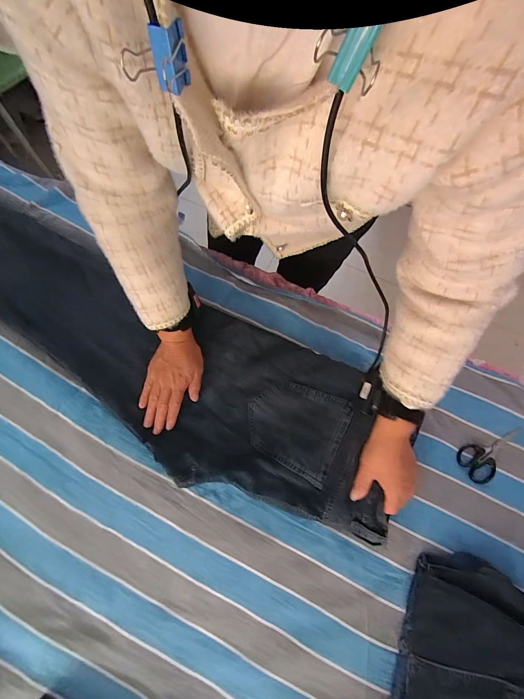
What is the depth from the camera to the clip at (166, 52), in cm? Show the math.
Edge pixels: (161, 26), (172, 94)
Actual size across the view ≈ 4.3 cm
Apparent size = √((172 − 161)² + (94 − 26)²) = 69 px
Focal length ≈ 320 px
Distance from the camera = focal length × actual size ÷ apparent size = 320 × 4.3 ÷ 69 = 19.9 cm
